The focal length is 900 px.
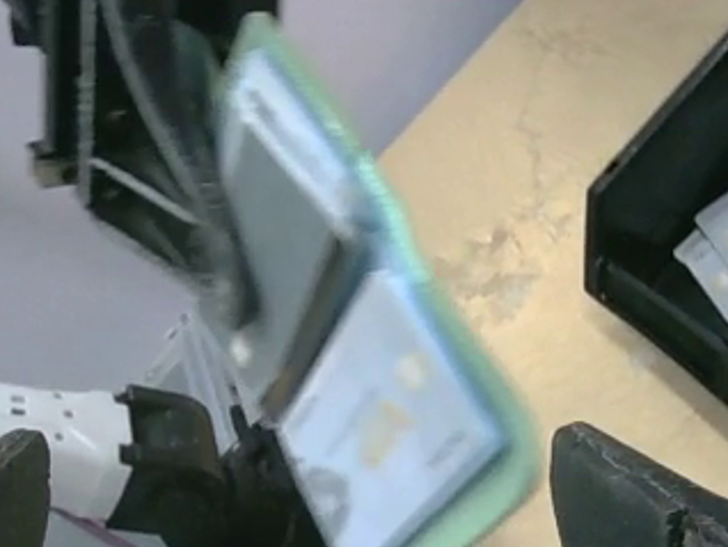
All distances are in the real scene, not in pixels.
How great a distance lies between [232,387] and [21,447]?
2.067 feet

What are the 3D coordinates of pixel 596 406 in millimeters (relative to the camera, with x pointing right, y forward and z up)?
(127, 500, -74)

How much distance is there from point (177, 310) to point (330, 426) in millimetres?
611

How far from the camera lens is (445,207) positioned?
26.69 inches

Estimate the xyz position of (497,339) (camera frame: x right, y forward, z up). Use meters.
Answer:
(0.084, 0.576, -0.043)

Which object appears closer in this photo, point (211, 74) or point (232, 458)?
point (211, 74)

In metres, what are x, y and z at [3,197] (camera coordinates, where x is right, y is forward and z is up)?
(-0.298, 0.729, 0.062)

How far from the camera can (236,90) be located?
27.1cm

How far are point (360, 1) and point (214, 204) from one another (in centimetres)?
50.4

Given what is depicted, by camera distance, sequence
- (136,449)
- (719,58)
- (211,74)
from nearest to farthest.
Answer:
(211,74), (719,58), (136,449)

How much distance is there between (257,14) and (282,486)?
403 mm

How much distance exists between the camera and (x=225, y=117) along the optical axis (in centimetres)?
27.8

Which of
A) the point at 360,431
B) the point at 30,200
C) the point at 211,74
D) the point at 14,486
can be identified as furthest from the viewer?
the point at 30,200

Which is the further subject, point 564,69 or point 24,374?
point 24,374

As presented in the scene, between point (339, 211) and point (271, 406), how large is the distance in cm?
7.6

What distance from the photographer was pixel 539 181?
0.621 m

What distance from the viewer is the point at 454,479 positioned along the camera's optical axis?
0.218 meters

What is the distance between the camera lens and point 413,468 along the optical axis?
0.752ft

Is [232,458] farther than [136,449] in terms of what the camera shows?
Yes

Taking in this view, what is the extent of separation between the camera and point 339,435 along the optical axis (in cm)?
25.3

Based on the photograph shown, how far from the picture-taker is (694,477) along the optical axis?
1.446ft

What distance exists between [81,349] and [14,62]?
0.277 metres

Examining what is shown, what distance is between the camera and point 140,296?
2.705ft
